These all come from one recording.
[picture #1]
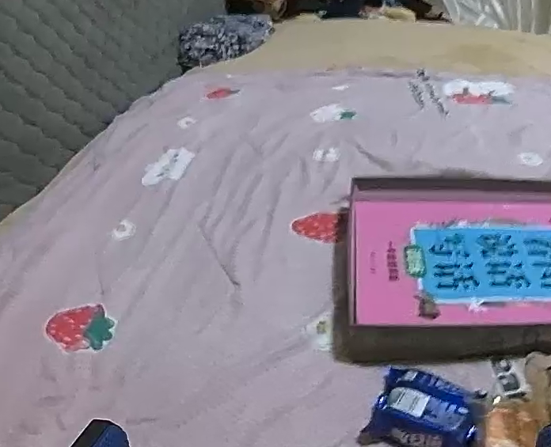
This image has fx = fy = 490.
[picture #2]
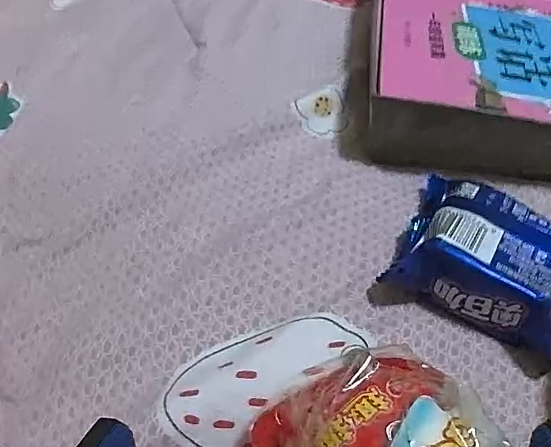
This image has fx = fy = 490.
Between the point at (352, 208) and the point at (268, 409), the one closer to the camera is the point at (268, 409).
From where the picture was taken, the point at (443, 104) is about 19.7 cm away.
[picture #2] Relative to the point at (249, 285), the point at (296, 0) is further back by 14.1 cm.
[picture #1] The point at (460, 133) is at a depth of 66.0 cm.
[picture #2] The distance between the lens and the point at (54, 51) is 29.1 cm.
